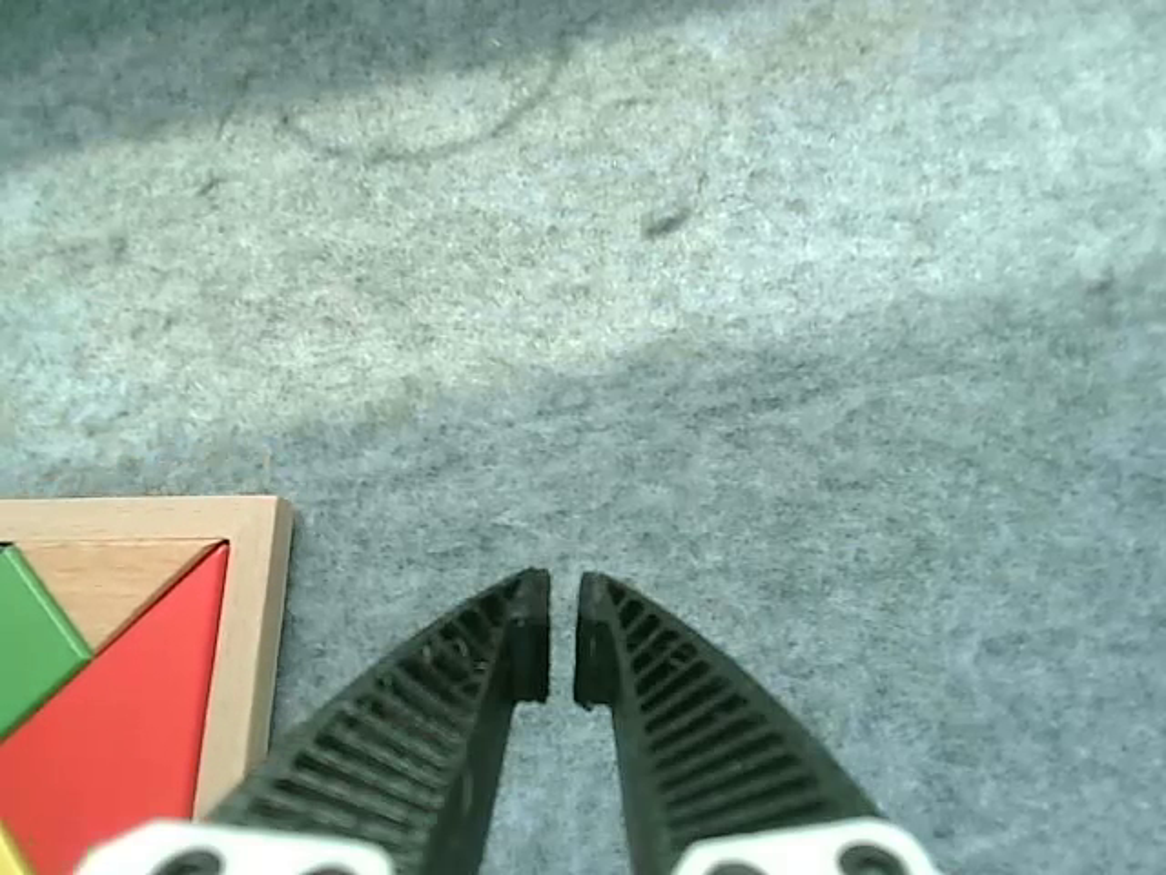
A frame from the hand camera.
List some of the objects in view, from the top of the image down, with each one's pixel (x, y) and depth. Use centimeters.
wooden tangram tray: [139, 637]; 17.3 cm
green block: [40, 649]; 17.3 cm
red triangle block: [117, 748]; 16.6 cm

